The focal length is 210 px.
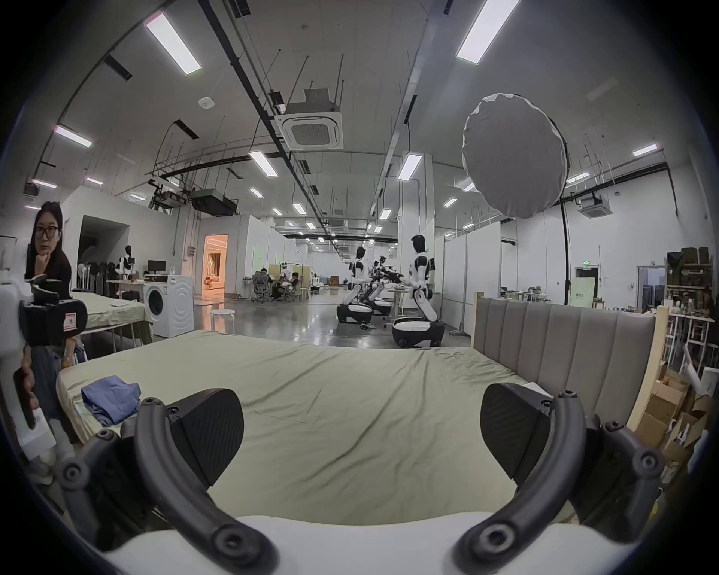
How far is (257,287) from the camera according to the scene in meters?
6.800

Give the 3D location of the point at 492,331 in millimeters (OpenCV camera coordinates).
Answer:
(762, 248, 1055)

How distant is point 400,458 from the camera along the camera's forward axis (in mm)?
386

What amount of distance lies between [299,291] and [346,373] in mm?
7613

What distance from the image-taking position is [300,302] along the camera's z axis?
744.4cm

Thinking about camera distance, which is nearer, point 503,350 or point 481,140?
point 503,350

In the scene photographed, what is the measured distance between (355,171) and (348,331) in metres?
6.003

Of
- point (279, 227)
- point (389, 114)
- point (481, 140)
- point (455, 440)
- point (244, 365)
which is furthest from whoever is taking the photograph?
point (279, 227)

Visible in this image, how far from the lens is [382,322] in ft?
14.773

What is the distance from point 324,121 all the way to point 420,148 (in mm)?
4663

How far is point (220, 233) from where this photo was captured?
6.920 m

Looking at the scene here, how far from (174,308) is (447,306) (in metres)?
4.829

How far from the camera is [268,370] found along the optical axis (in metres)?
0.833

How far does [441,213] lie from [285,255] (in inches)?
283.85

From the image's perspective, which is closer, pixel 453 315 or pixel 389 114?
pixel 453 315

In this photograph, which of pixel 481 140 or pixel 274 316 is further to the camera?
pixel 274 316

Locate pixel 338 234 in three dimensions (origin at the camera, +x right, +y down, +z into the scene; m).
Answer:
(-0.918, -2.342, 9.138)

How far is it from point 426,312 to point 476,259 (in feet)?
4.201

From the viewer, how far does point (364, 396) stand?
692 mm

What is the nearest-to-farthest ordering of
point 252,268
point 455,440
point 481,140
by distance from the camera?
point 455,440 → point 481,140 → point 252,268

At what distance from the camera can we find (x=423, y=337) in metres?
2.715

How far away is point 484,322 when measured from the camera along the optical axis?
1.149 metres

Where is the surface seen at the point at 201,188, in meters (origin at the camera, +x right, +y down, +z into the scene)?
(-6.197, -3.886, 6.272)
